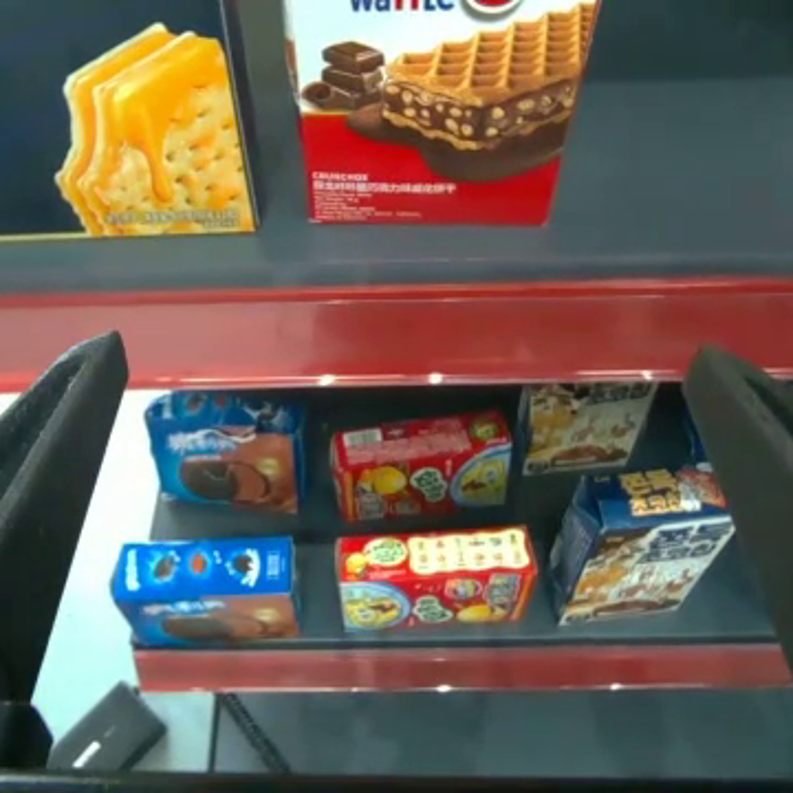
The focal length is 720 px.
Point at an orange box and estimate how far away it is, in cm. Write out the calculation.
Location: (443, 576)
Edges: (341, 586), (536, 572)
Span in the image = √((536 − 341)² + (586 − 572)²) = 196 px
True span ≈ 14.1 cm
Depth = focal length × true span / span in the image = 720 × 14.1 / 196 = 51.8 cm
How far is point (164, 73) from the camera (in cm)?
24.0
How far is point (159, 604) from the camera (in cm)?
51.7
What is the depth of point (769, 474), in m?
0.10
